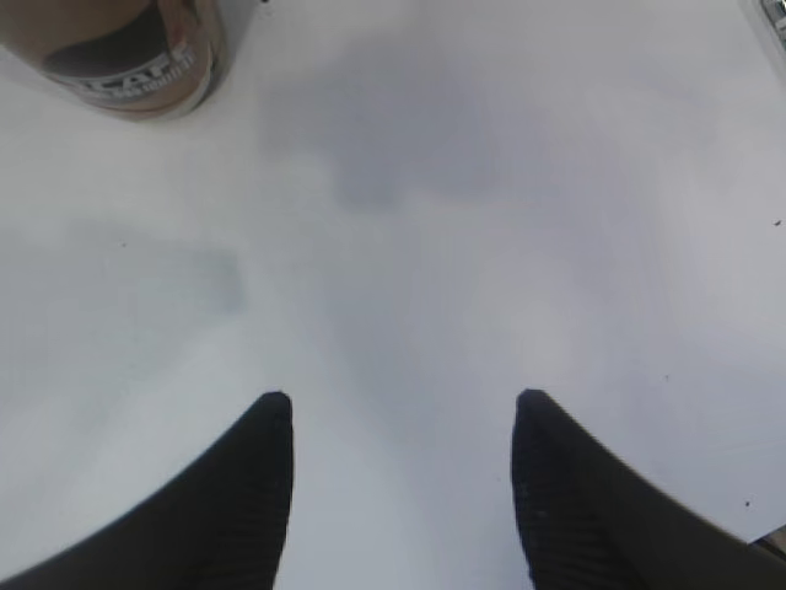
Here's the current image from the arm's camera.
The coffee at pixel 124,51 lies roughly 4.5 in from the fingertips.
